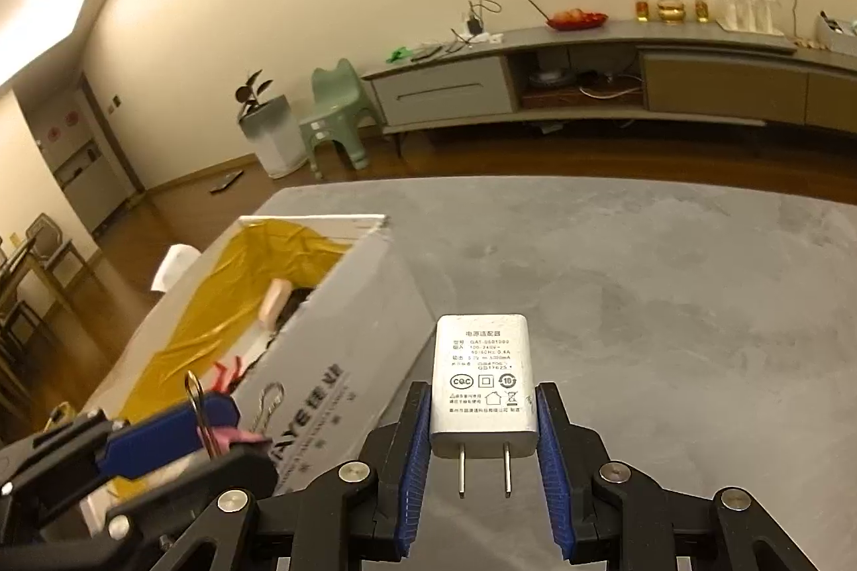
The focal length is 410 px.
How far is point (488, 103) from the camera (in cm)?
145.8
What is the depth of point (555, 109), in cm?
139.7
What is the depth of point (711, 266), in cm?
32.7
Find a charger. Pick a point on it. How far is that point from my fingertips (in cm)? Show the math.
Where the fingertips would meet: at (481, 401), depth ~ 12.9 cm
Charger: at (482, 416), depth ~ 10.7 cm
Ahead = object depth - fingertip depth = 10.7 - 12.9 = -2.2 cm
Right of the fingertips ~ 0.0 cm
Down from the fingertips ~ -0.2 cm
Distance = sqrt(ahead**2 + right**2 + down**2) = sqrt((-2.2)**2 + 0.0**2 + (-0.2)**2) = 2.2 cm
